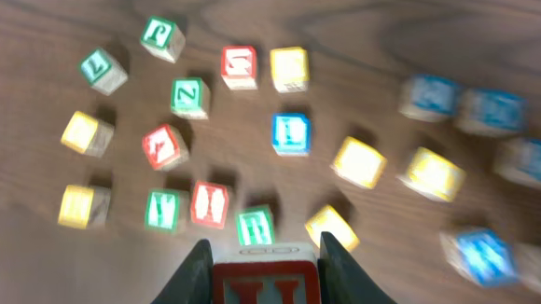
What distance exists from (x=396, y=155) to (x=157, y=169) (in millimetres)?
238

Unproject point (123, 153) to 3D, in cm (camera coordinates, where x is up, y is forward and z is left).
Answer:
(-0.1, 31.3, 15.6)

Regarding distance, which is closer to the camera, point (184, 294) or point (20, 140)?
point (184, 294)

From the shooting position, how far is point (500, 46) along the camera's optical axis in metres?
0.298

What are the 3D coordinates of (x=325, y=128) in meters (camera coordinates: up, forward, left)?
(0.023, 0.301, -0.053)

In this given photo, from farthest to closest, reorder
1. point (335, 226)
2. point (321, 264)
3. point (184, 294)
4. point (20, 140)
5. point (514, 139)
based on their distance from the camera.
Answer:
1. point (20, 140)
2. point (514, 139)
3. point (335, 226)
4. point (321, 264)
5. point (184, 294)

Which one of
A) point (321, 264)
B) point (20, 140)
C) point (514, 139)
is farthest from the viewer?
point (20, 140)

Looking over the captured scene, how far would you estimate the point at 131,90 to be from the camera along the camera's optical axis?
321mm

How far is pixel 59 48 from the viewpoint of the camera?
0.334m

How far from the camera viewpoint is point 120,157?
313mm

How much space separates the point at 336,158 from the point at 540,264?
0.600ft

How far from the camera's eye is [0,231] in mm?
313

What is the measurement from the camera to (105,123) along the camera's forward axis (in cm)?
31.7

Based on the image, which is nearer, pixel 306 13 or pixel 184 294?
pixel 184 294

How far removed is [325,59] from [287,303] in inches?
10.74

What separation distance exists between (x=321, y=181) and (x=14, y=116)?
1.144 ft

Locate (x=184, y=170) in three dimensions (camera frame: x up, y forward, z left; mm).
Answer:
(-19, 306, 88)

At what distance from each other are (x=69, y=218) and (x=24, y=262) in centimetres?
9.2

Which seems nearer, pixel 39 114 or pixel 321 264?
pixel 321 264

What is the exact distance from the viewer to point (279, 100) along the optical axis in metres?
0.308

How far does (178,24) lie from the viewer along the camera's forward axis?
0.326 metres

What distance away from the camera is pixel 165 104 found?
1.037 feet

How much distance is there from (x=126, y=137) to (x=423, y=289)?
0.325m
